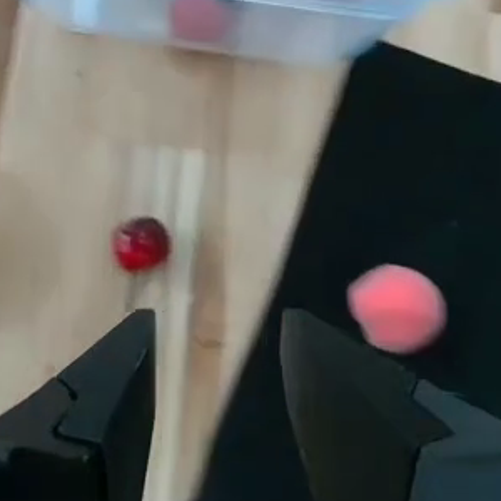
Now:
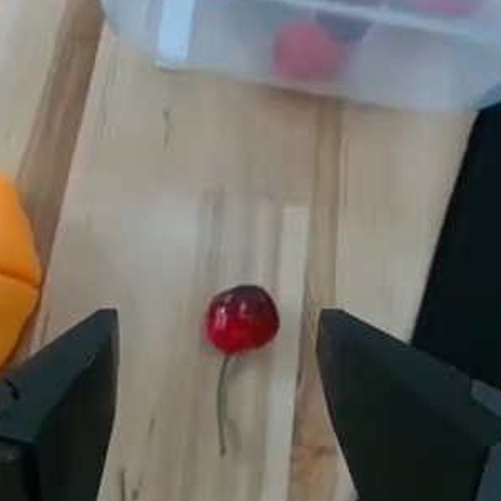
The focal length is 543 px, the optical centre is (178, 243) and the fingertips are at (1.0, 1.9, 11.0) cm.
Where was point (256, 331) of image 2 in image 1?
[154, 253]
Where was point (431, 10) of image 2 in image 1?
out of view
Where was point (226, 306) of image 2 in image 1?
[130, 235]
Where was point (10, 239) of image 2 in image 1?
out of view
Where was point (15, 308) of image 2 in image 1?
out of view
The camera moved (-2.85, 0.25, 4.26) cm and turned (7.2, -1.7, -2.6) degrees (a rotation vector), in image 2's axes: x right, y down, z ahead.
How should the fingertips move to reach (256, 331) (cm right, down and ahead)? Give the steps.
In image 1: (154, 253)
Lens distortion: small
Without the rotation = (154, 253) rotated by (-7.2, 1.7, 2.6) degrees = (168, 321)
Disparity in x = 168 - 256 = -88 px
Pixels from centre = 168 - 178 = -10 px
Depth = (focal length * move right - pixels from centre * move ahead) / disparity = (543 * (-2.85) - (-10) * 4.26) / (-88) = (-1547.55 - (-42.6)) / (-88) = -1504.95 / (-88) = 17.1 cm
Right of the camera = (x - centre x) * depth / focal length = (256 - 178) * 17.1 / 543 = 2.5 cm
Down from the camera = (y - centre y) * depth / focal length = (331 - 243) * 17.1 / 543 = 2.8 cm
Offset = (right, down, depth) - fingertips = (2.5, 2.8, 17.1) - (1.0, 1.9, 11.0) = (1.5, 0.9, 6.1) cm
Would closing now pinch that exact spot? no
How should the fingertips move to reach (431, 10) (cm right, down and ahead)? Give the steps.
In image 1: out of view, so can't triangulate
Depth ~ 14.0 cm
Right of the camera = (x - centre x) * depth / focal length = (431 - 178) * 14.0 / 543 = 6.5 cm
Down from the camera = (y - centre y) * depth / focal length = (10 - 243) * 14.0 / 543 = -6.0 cm
Offset = (right, down, depth) - fingertips = (6.5, -6.0, 14.0) - (1.0, 1.9, 11.0) = (5.5, -7.9, 3.0) cm
Would closing now pinch that exact spot? no
